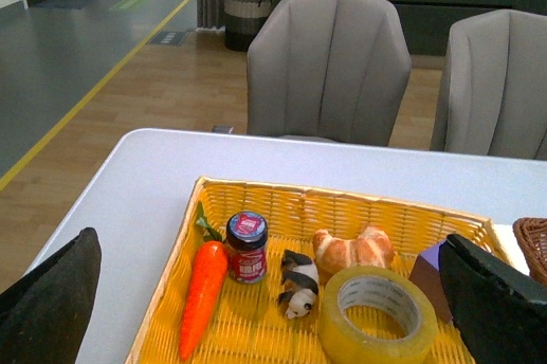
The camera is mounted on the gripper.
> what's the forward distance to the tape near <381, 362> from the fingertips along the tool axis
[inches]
About 6.4 in.
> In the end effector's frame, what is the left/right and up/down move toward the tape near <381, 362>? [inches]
You'd move 5.3 in to the right and 11.3 in down.
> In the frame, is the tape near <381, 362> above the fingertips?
No.
